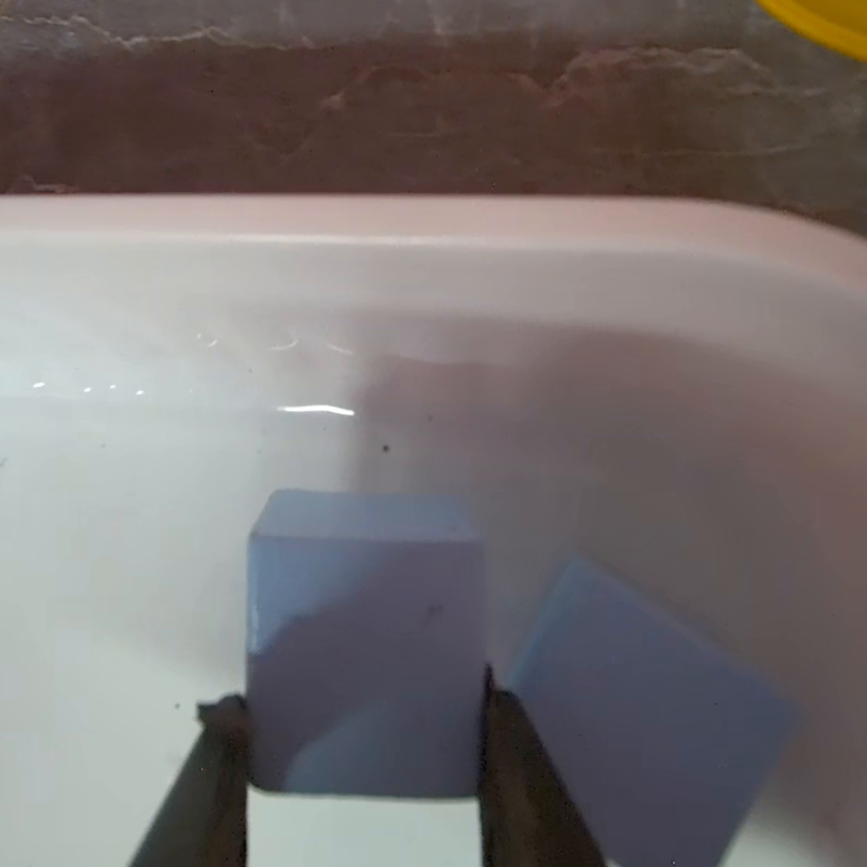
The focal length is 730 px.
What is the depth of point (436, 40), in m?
0.157
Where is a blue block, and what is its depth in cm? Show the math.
Location: (369, 585)
Endpoints: (248, 643), (484, 643)
Apparent size = 484 - 248 = 236 px
Physical size ≈ 3.0 cm
Distance from the camera = focal length * physical size / apparent size = 730 * 3.0 / 236 = 9.3 cm
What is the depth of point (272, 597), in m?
0.094
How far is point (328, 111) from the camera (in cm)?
15.9
